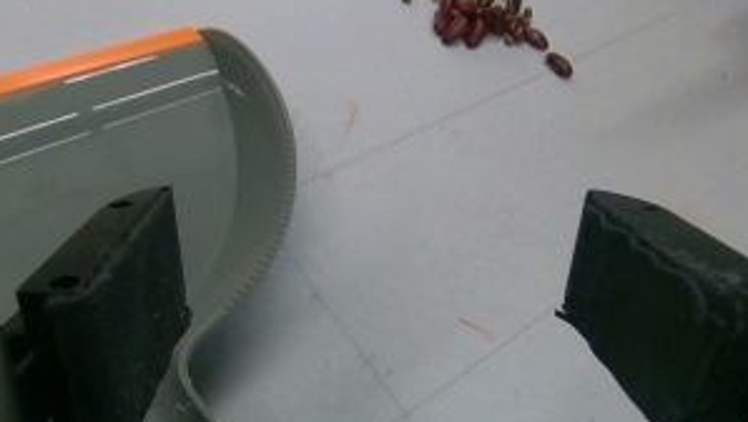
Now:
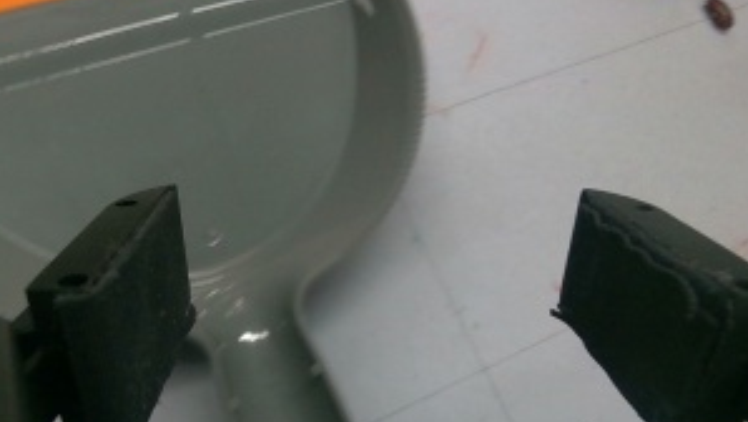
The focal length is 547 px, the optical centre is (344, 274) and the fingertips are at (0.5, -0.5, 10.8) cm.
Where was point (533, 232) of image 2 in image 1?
[431, 272]
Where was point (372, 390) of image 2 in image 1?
out of view
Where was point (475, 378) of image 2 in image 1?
out of view
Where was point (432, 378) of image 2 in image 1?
out of view
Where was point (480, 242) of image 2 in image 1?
[380, 289]
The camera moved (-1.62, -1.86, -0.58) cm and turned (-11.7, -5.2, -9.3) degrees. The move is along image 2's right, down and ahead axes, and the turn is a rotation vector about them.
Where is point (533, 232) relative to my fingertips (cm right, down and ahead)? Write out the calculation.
Same point in image 1: (431, 272)
Lens distortion: small
Corrected for the turn = (431, 272) rotated by (11.7, 5.2, 9.3) degrees = (493, 177)
Disparity in y = 177 - 232 = -55 px
Pixels from centre = 177 - 274 = -97 px
Depth = (focal length * move down - pixels from centre * move ahead) / disparity = (547 * (-1.86) - (-97) * (-0.58)) / (-55) = (-1017.42 - 56.26) / (-55) = -1073.68 / (-55) = 19.5 cm
Right of the camera = (x - centre x) * depth / focal length = (533 - 344) * 19.5 / 547 = 6.7 cm
Down from the camera = (y - centre y) * depth / focal length = (232 - 274) * 19.5 / 547 = -1.5 cm
Offset = (right, down, depth) - fingertips = (6.7, -1.5, 19.5) - (0.5, -0.5, 10.8) = (6.2, -1.0, 8.7) cm
Between the fingers? no
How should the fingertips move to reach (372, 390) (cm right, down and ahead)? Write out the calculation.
Same point in image 1: out of view, so can't triangulate
Depth by eye ~ 17.3 cm
Right of the camera = (x - centre x) * depth / focal length = (372 - 344) * 17.3 / 547 = 0.9 cm
Down from the camera = (y - centre y) * depth / focal length = (390 - 274) * 17.3 / 547 = 3.7 cm
Offset = (right, down, depth) - fingertips = (0.9, 3.7, 17.3) - (0.5, -0.5, 10.8) = (0.4, 4.2, 6.5) cm
Between the fingers? no
